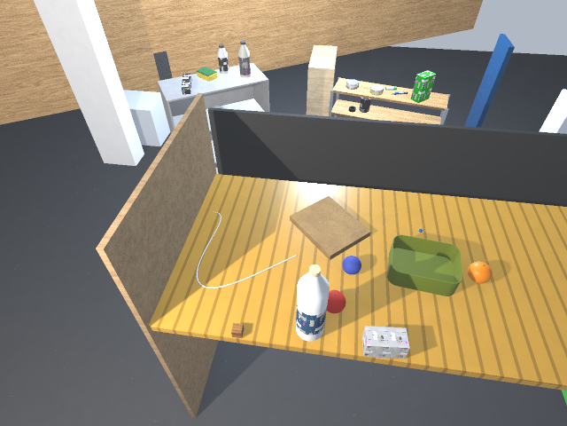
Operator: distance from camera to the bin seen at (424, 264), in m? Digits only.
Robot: 1.34
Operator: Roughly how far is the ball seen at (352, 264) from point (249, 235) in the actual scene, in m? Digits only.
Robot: 0.42
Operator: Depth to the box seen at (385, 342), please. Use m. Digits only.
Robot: 1.06
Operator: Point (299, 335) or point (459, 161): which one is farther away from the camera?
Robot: point (459, 161)
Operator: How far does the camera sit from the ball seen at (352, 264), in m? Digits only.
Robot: 1.27
